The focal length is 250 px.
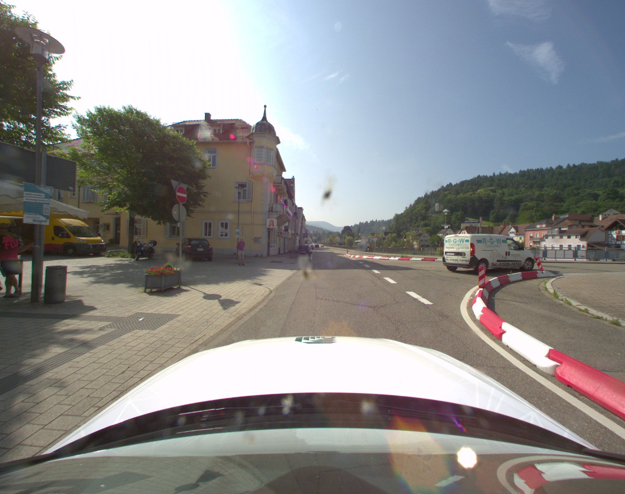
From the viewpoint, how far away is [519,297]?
6749 millimetres

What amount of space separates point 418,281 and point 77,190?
1229 centimetres

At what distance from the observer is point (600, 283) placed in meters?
7.85

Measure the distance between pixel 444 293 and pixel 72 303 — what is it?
9.44 m

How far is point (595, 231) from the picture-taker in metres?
69.2

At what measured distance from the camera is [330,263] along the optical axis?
18006mm

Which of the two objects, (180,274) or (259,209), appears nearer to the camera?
(180,274)

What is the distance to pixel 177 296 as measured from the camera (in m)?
6.65

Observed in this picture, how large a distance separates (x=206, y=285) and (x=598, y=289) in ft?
38.9

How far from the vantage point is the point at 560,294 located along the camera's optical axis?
672 centimetres

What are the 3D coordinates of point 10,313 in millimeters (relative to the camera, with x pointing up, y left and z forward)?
(-1247, 5741, 4702)

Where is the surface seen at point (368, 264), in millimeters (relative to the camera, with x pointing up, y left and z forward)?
(-1132, -3792, 16804)

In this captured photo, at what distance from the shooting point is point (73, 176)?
318 inches

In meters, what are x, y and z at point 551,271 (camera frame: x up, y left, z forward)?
(-1.12, -10.96, 11.36)

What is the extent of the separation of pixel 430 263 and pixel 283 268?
9956mm

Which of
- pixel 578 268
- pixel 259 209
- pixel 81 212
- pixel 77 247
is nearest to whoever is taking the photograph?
pixel 81 212

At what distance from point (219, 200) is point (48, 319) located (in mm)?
19552

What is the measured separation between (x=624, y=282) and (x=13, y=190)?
16.3m

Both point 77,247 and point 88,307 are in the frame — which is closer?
point 88,307

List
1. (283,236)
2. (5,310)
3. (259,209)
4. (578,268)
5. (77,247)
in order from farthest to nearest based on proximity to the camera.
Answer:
(283,236) → (259,209) → (77,247) → (578,268) → (5,310)

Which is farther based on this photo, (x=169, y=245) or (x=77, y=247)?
(x=169, y=245)

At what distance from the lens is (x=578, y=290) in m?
7.16

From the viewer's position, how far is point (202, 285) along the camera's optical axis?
8.38m
